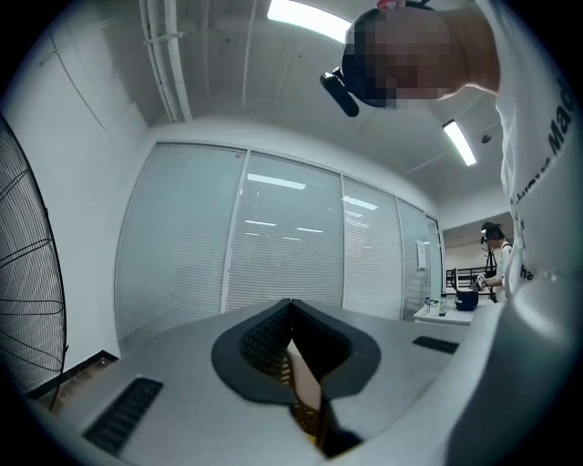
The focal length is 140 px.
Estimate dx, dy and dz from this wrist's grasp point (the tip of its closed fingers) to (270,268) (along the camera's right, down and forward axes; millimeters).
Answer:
(-188, 247, 1009)

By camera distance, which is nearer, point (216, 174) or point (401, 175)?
point (216, 174)

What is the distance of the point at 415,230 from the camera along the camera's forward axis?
6.456ft

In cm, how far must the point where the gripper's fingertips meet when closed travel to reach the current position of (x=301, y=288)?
114.6

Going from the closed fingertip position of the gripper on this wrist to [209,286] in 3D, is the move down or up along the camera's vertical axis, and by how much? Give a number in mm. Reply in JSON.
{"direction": "down", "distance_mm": 374}

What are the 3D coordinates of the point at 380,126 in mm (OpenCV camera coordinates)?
(1602, -1926, 1857)

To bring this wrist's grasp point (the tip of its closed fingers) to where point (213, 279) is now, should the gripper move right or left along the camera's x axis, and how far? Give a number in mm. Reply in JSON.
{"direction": "left", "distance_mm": 625}

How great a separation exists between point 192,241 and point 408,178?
3.700 metres

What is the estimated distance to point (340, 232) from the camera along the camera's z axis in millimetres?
1406

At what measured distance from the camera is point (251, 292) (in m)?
1.033

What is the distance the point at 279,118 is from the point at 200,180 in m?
1.303

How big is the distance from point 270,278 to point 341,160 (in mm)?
1689

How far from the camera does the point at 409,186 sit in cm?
220.8

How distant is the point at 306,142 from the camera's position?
1551mm

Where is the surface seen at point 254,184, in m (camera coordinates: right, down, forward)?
(-0.348, -0.452, 1.228)

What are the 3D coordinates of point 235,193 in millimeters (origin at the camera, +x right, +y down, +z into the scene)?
(-506, -351, 1164)

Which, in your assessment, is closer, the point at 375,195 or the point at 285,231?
the point at 285,231

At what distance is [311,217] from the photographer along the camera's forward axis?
133.5 cm

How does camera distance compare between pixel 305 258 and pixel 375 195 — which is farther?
pixel 375 195

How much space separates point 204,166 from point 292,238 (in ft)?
3.643

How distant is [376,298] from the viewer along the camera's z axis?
4.621 ft

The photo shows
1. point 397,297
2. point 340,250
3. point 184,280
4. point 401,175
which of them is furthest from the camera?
point 401,175

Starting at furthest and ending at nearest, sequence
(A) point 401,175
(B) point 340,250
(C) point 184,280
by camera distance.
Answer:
(A) point 401,175, (B) point 340,250, (C) point 184,280

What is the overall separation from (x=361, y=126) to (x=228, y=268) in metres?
2.963

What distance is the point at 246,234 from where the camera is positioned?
1117 mm

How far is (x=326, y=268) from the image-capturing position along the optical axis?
50.11 inches

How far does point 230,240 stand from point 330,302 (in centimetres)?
107.5
